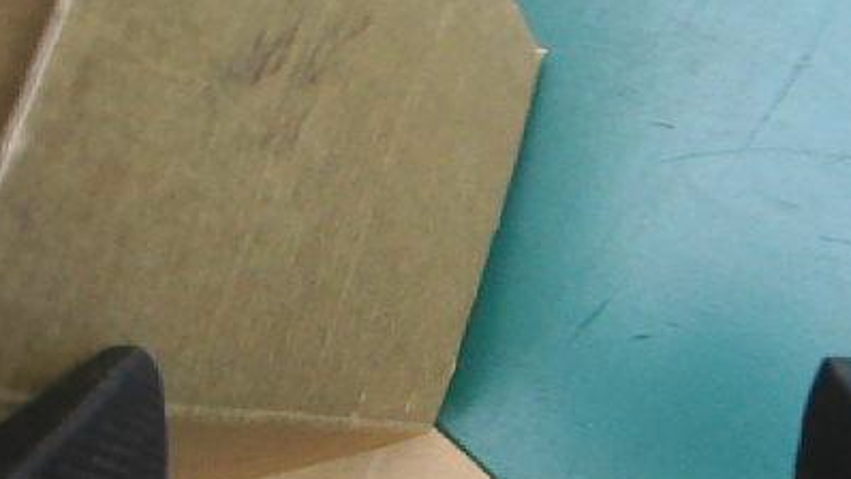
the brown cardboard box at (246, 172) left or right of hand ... left
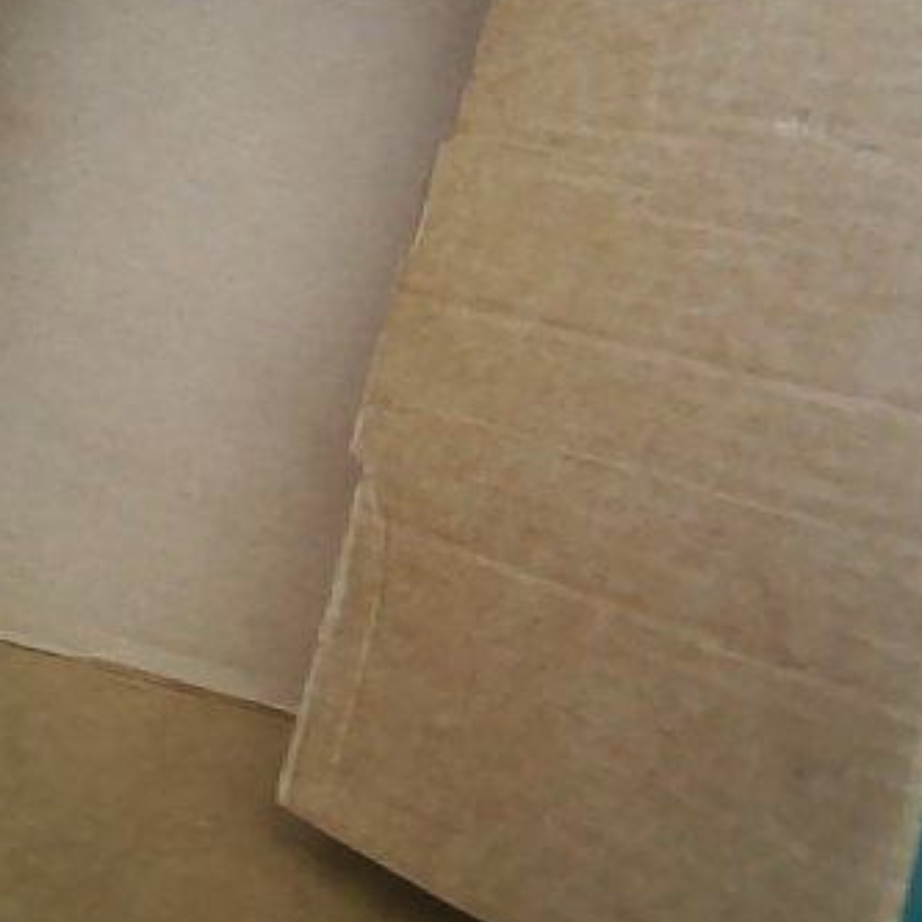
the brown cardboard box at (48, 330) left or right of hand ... left
